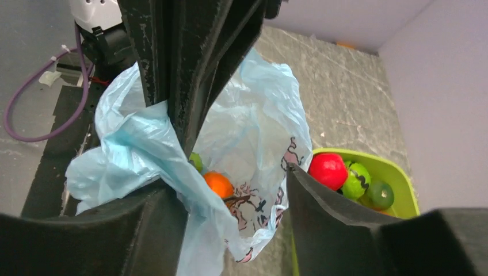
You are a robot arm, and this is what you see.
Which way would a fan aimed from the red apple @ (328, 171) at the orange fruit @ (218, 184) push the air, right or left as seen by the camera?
Left.

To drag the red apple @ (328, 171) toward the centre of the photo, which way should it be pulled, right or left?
Left.

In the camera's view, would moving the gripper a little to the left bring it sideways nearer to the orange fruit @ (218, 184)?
Yes.

